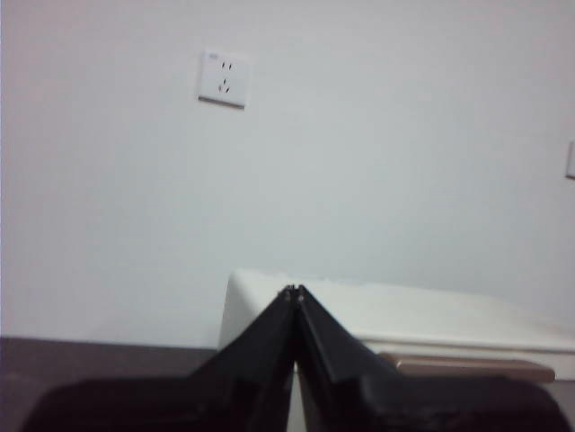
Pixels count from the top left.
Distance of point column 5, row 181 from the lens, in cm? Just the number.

65.9

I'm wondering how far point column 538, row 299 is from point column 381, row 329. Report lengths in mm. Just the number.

809

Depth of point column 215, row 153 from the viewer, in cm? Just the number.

73.6

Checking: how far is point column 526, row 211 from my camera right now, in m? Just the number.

0.906

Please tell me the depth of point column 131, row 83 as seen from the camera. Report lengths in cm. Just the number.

69.2

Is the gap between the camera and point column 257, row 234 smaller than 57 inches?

Yes

